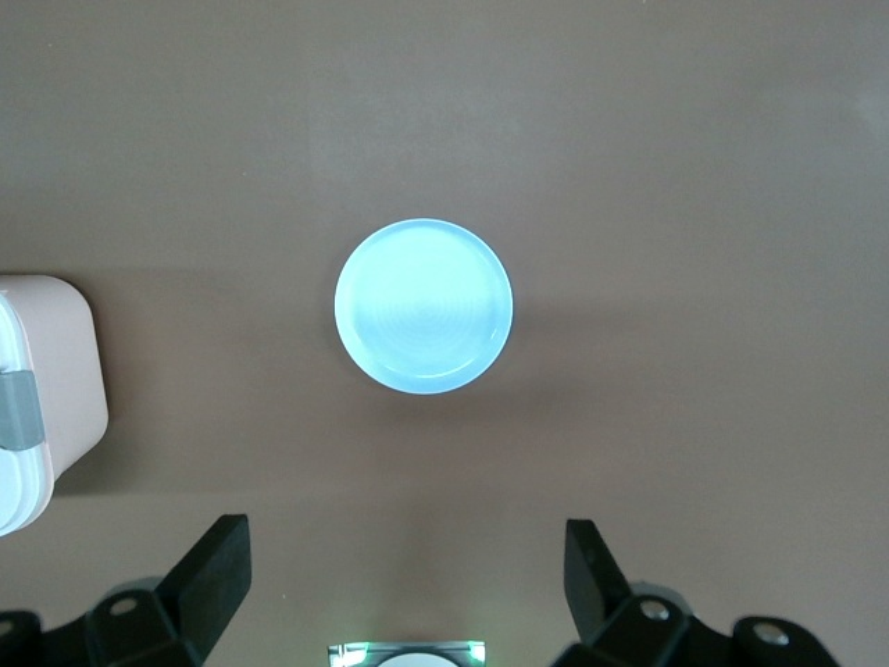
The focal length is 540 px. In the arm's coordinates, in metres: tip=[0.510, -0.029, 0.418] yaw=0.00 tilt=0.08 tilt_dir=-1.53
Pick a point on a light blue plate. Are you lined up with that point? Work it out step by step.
Light blue plate: at (425, 307)
Where the gripper would land: (432, 314)
Gap right in the picture ≈ -0.007 m
Gap up in the picture ≈ 0.008 m
Picture right, in the arm's axes = (cos(yaw), sin(yaw)) = (cos(0.00), sin(0.00)) = (1.000, 0.000)
Picture up, in the arm's axes = (-sin(yaw), cos(yaw)) = (0.000, 1.000)
Move = gap right × picture right + gap up × picture up = -0.007 × (1.000, 0.000) + 0.008 × (0.000, 1.000) = (-0.007, 0.008) m
Goal = tip + move = (0.510, -0.029) + (-0.007, 0.008) = (0.503, -0.021) m
Length of the move = √((-0.007)² + 0.008²) = 0.011 m
Lined up (within 0.02 m)? 0.011 < 0.02, so yes
